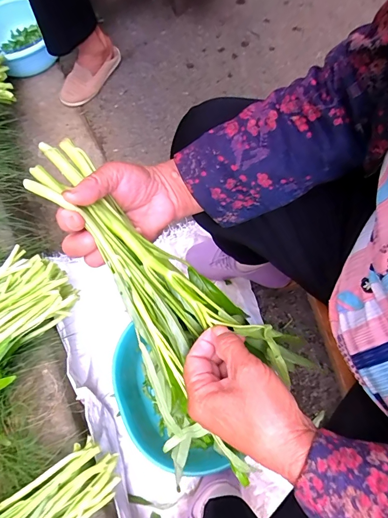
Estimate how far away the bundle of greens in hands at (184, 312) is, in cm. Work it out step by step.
Endpoints: (68, 138), (248, 485)
Physical span ≈ 35.9 cm
Span in pixels = √((248 - 68)² + (485 - 138)²) = 391 px
Focal length ≈ 350 px
Depth = focal length · physical span / span in pixels = 350 · 35.9 / 391 = 32.1 cm
